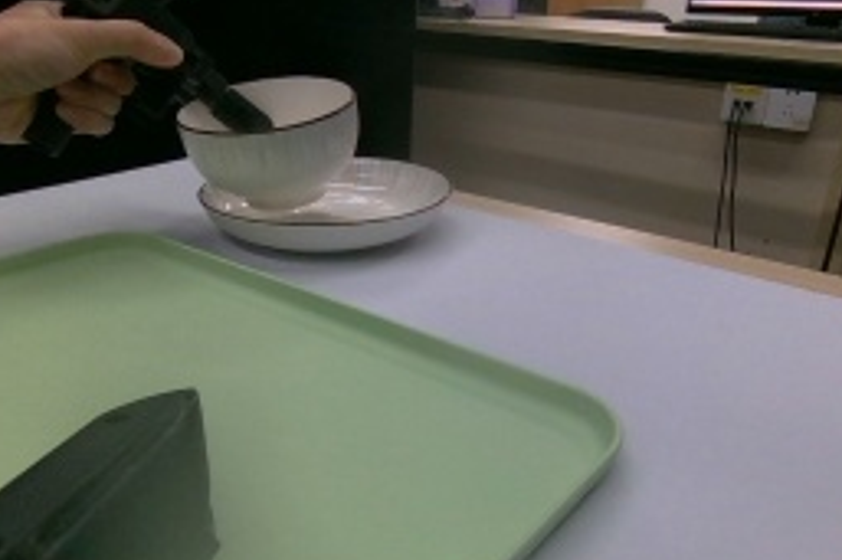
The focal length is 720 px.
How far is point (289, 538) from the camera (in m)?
0.24
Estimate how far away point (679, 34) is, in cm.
148.8
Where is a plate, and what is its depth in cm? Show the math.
Position in the image: (384, 198)
Edge pixels: (222, 227), (451, 187)
Span in pixels = sqrt((451 - 222)^2 + (227 - 187)^2) = 232 px
True span: about 16.5 cm
Distance = focal length * true span / span in pixels = 720 * 16.5 / 232 = 51.2 cm
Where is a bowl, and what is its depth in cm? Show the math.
Position in the image: (273, 165)
Edge pixels: (185, 142), (355, 142)
Span in pixels = 355 - 185 = 170 px
True span: about 10.3 cm
Distance = focal length * true span / span in pixels = 720 * 10.3 / 170 = 43.6 cm
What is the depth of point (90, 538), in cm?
6.5
